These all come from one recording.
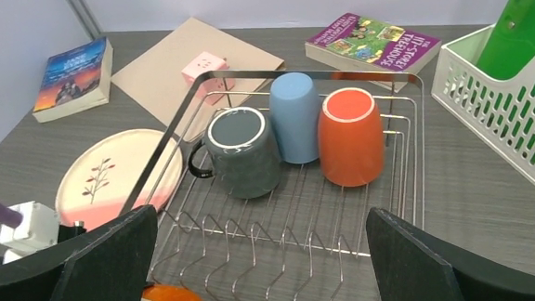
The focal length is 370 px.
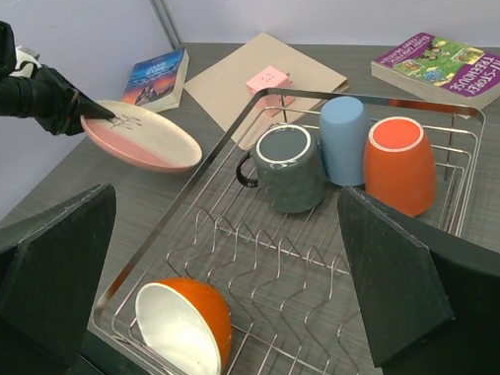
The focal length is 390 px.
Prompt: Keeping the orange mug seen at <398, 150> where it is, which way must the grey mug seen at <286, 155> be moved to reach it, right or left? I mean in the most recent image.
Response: right

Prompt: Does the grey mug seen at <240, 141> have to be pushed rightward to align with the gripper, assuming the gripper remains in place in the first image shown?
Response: Yes

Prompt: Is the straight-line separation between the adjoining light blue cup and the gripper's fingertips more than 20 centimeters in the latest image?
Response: Yes

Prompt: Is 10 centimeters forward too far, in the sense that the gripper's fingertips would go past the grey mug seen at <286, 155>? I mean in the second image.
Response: No

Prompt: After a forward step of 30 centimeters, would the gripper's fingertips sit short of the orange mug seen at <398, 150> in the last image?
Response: No

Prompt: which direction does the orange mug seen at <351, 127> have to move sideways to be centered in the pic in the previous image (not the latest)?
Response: left

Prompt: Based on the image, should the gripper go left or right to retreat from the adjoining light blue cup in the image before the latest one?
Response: left

